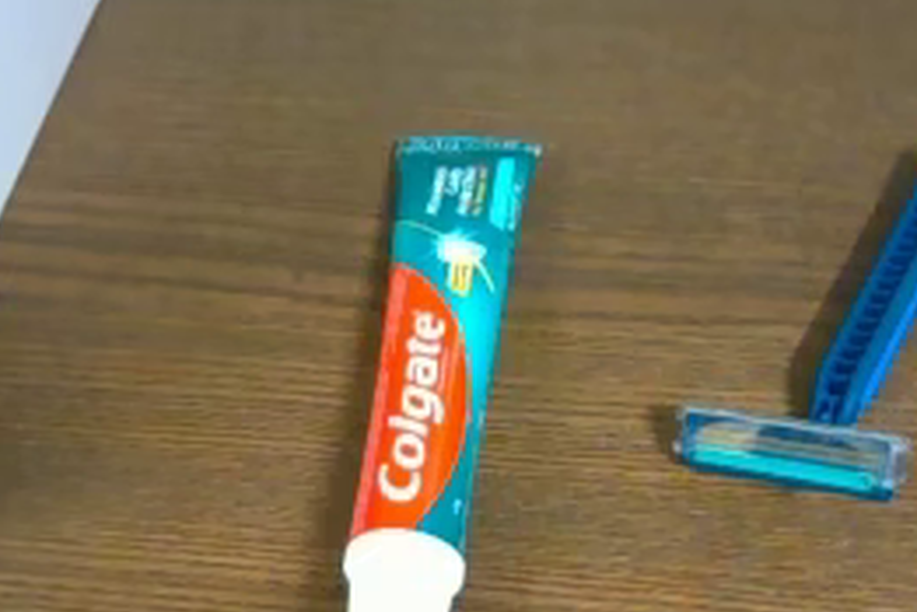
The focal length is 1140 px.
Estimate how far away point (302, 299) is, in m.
0.258
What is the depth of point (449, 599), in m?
0.215
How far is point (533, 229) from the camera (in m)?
0.269
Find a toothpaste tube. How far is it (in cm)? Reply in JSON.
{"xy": [467, 176], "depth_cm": 25.8}
